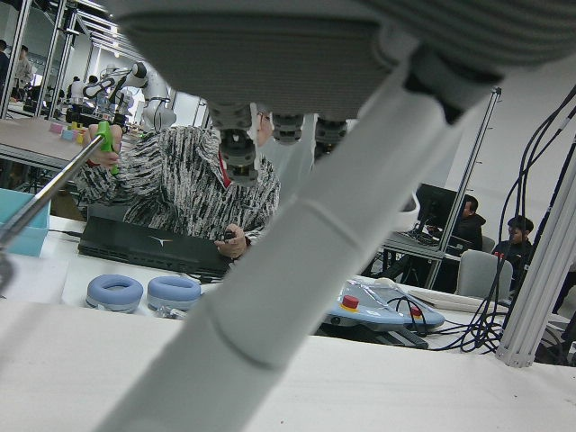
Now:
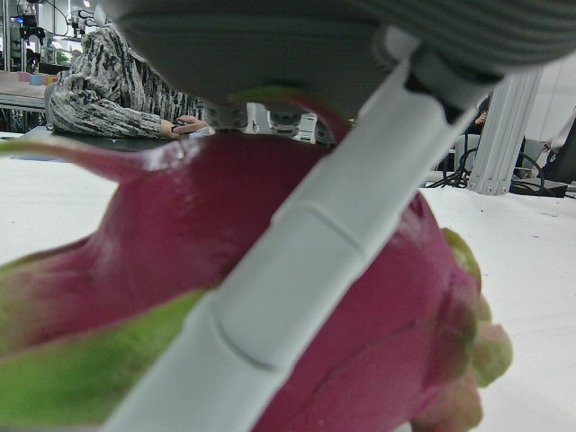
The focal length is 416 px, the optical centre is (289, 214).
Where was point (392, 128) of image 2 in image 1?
moved
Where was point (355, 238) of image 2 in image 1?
moved
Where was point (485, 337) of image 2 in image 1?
out of view
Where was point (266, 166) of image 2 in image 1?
out of view
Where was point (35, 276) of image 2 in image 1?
out of view
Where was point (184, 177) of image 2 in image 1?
out of view
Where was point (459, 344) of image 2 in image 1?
out of view
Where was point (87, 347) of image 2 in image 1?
out of view
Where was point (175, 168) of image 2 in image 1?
out of view
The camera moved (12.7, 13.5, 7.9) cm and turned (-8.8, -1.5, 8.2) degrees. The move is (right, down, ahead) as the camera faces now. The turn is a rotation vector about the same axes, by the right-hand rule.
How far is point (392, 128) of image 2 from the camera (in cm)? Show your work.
Match in image 1: it moved, so can't triangulate
Estimated depth ≈ 7.0 cm
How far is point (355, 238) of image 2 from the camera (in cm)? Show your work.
Match in image 1: it moved, so can't triangulate
Estimated depth ≈ 6.6 cm
